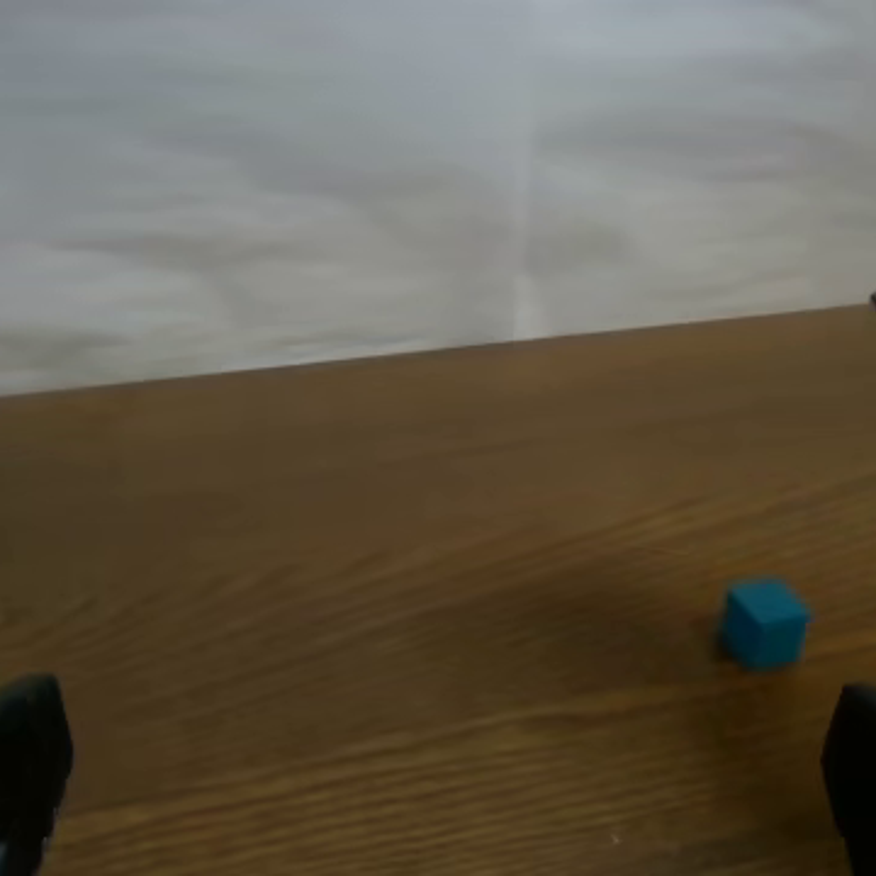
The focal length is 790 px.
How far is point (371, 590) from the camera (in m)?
0.40
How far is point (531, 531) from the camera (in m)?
0.44
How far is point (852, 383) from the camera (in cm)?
61.2
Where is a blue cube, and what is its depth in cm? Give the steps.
Pixel: (765, 621)
Edge pixels: (762, 580), (762, 670)
Span in the image = 670 - 580 = 90 px
Real span ≈ 4.0 cm
Distance = focal length · real span / span in the image = 790 · 4.0 / 90 = 35.1 cm
